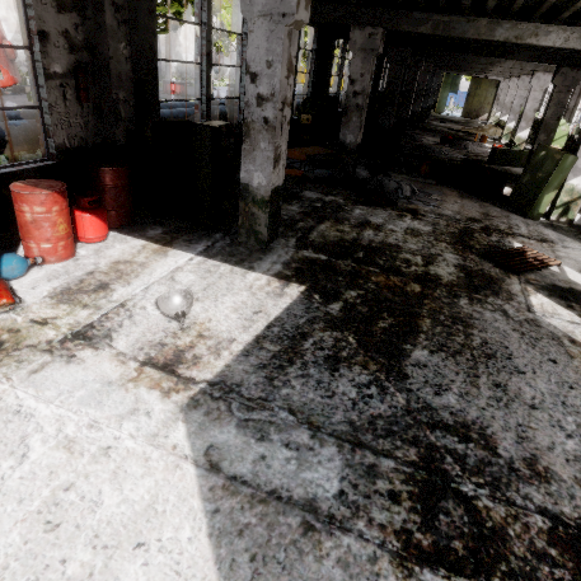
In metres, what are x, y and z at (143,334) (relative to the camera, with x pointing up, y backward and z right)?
(-0.48, -4.60, -1.63)

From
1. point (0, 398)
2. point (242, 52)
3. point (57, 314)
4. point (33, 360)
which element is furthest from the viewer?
point (242, 52)

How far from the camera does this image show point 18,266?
5.24m

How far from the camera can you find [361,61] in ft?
34.3

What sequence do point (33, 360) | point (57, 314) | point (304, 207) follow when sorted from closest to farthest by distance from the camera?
point (33, 360), point (57, 314), point (304, 207)

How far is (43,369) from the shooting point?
13.1ft

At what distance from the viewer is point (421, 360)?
4.71 m

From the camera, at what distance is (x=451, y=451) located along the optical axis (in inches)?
142

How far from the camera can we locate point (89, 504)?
2938 millimetres

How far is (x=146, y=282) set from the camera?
5581 mm

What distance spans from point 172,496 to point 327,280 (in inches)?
151

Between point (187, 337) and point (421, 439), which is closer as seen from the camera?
point (421, 439)

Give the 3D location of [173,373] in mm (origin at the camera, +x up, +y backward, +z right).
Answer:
(-813, -4129, -1153)

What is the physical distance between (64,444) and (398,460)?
2.71 metres

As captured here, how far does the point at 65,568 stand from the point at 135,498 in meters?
0.53

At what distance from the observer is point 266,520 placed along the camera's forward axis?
294 cm

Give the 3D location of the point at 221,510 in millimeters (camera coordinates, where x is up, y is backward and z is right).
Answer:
(-1555, -2980, -480)

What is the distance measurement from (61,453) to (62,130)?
17.4ft

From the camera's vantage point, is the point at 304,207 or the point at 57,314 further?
the point at 304,207

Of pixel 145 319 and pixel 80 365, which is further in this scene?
pixel 145 319

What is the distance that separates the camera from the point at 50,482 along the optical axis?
3.05 metres

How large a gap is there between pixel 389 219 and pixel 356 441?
645 centimetres

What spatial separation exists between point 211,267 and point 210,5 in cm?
660
